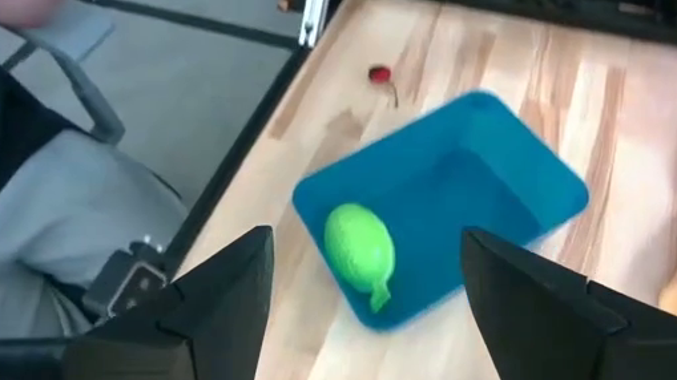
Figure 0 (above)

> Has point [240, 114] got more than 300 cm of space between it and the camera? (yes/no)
no
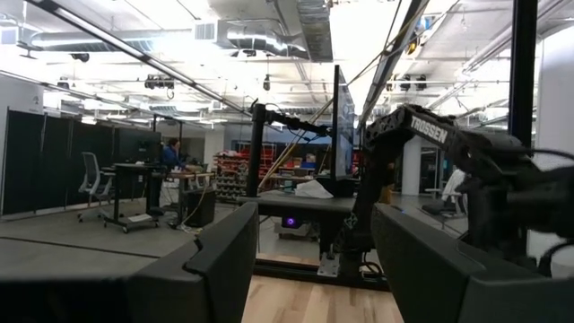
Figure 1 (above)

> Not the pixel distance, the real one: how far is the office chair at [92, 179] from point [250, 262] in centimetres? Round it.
481
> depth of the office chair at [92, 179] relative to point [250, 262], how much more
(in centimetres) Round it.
394
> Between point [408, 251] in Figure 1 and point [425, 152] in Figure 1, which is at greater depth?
point [425, 152] in Figure 1
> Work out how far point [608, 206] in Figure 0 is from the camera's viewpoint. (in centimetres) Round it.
36
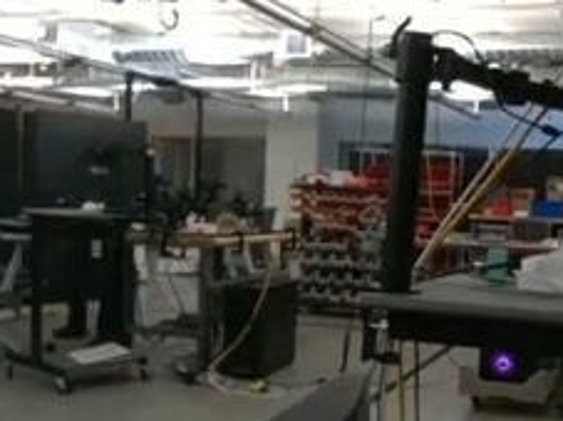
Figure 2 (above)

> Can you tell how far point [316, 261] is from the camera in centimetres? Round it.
470
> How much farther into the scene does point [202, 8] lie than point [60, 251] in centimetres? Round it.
95
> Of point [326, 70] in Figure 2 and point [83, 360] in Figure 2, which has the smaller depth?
point [83, 360] in Figure 2
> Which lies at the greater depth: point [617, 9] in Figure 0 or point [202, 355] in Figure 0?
point [617, 9] in Figure 0
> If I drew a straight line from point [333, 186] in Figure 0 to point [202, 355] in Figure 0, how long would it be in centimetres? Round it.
28
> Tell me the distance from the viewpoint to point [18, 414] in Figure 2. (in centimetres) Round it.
357
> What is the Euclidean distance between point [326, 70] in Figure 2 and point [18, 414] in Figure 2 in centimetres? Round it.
278
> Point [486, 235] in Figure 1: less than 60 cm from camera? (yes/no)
yes
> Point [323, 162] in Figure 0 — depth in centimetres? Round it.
41
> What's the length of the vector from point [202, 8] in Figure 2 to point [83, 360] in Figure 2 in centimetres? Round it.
240
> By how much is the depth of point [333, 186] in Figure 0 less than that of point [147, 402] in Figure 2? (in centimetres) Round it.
342
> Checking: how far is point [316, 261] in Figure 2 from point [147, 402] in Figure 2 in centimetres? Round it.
136
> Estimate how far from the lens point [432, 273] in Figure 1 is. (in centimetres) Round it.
7
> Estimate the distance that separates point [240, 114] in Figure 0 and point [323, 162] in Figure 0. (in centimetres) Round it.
117
